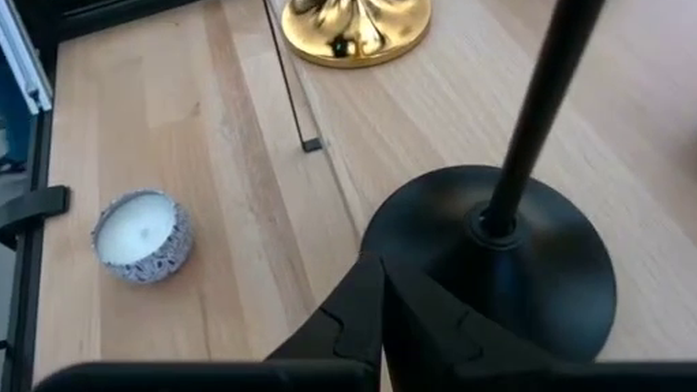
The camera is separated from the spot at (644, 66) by 16.4 cm.
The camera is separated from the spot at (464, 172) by 13.7 cm.
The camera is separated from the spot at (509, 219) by 11.4 cm.
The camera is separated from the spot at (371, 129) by 16.2 cm.
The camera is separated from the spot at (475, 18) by 19.1 cm.
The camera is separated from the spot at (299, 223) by 31.5 cm.
